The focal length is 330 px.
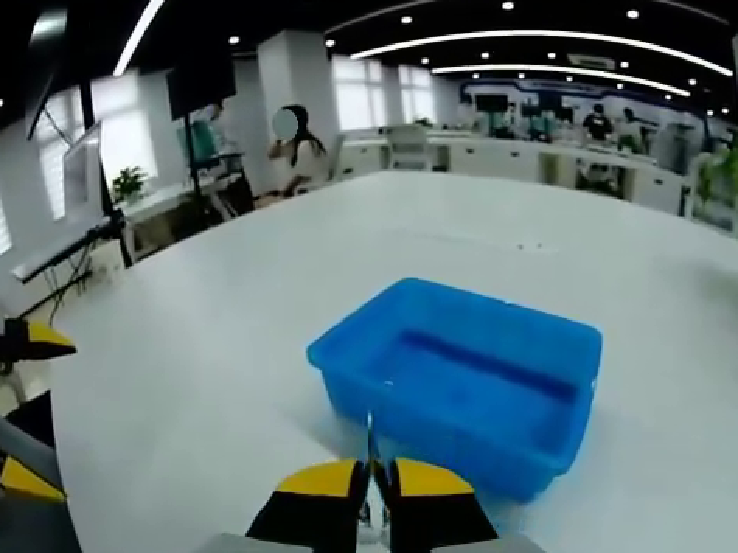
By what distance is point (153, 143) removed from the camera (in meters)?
3.39

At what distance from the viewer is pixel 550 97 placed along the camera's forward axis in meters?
4.28

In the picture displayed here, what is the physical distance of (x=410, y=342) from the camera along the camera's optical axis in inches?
10.74

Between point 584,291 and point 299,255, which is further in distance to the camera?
point 299,255

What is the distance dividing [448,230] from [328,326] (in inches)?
11.85

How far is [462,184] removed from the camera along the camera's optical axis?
0.88 meters

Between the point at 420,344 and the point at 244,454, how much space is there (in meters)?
0.16

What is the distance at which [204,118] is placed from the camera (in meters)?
1.50

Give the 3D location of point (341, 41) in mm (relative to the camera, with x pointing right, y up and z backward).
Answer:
(-460, 3872, -4366)

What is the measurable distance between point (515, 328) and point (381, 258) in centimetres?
25.1

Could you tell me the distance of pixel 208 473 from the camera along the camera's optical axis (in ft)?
0.56

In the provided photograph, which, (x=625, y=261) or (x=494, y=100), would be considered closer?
(x=625, y=261)

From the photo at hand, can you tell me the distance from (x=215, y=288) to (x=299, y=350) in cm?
21.3

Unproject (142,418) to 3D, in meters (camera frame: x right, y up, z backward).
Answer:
(-0.195, -0.117, -0.212)

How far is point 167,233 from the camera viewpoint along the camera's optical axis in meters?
2.50

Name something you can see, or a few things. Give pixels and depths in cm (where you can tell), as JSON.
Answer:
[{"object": "tweezers", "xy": [372, 441]}, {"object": "container", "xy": [462, 378], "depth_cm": 22.9}]

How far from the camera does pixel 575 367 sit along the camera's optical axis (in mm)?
193

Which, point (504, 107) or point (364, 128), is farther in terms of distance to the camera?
point (364, 128)
